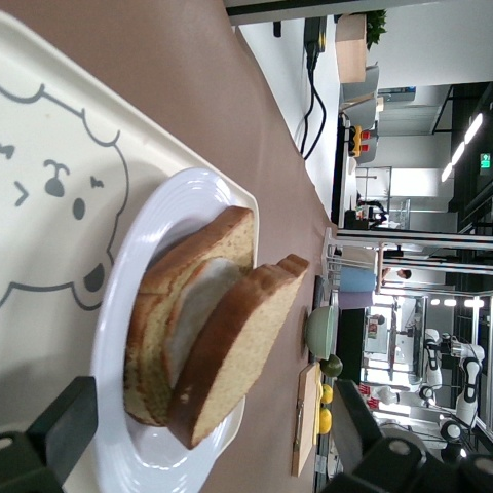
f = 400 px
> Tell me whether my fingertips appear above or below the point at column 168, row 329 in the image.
below
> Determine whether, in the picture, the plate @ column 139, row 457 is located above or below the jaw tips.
below
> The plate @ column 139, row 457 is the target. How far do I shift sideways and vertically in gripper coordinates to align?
left: 1.8 inches, down: 2.1 inches
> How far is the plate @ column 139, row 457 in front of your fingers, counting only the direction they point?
1.8 inches
